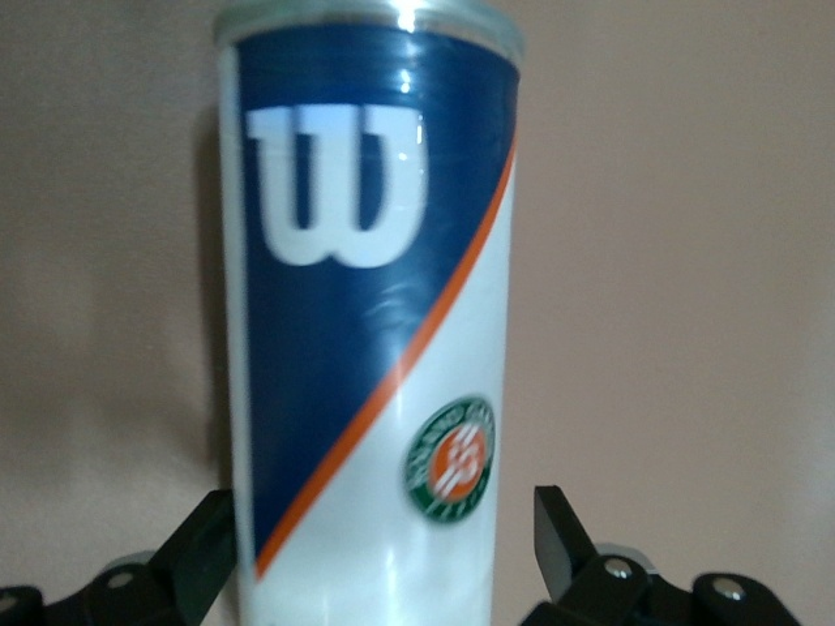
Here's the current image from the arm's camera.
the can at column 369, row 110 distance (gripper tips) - 11.9 centimetres
